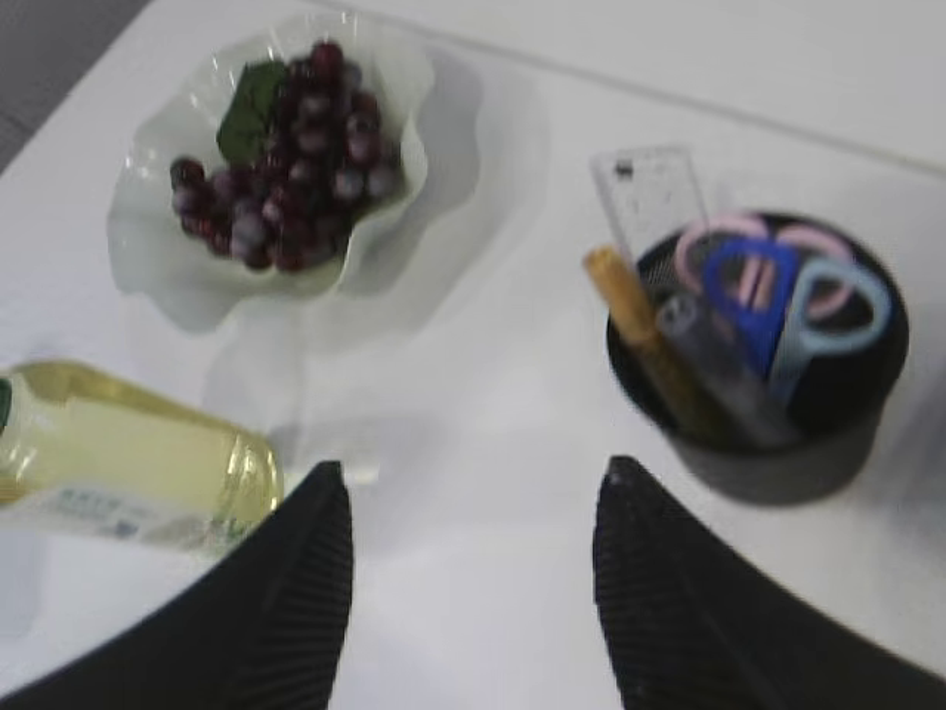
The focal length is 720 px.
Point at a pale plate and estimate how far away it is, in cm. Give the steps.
Location: (163, 265)
Endpoints: (152, 299), (404, 35)
Size in the image = sqrt((404 - 152)^2 + (299 - 35)^2) = 365 px
True size: about 20.3 cm
Distance = focal length * true size / size in the image = 720 * 20.3 / 365 = 40.0 cm
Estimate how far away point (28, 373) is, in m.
0.28
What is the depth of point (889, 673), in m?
0.06
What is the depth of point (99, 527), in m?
0.31
